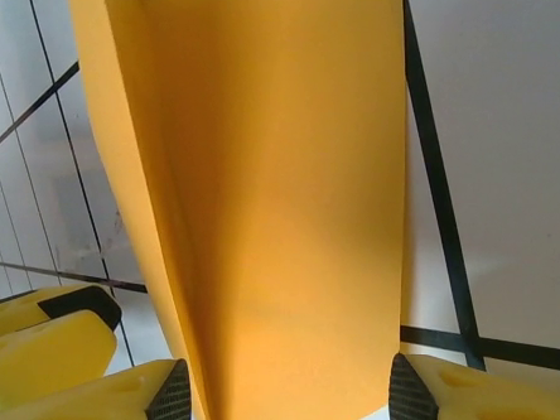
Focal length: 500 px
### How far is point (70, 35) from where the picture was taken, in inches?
Approximately 8.2 in.

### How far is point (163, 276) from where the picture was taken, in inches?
Approximately 5.7 in.

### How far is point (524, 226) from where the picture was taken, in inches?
Approximately 3.2 in.

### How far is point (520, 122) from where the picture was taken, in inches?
Approximately 3.1 in.

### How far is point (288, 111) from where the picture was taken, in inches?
Approximately 4.5 in.

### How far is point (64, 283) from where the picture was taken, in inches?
Approximately 12.7 in.

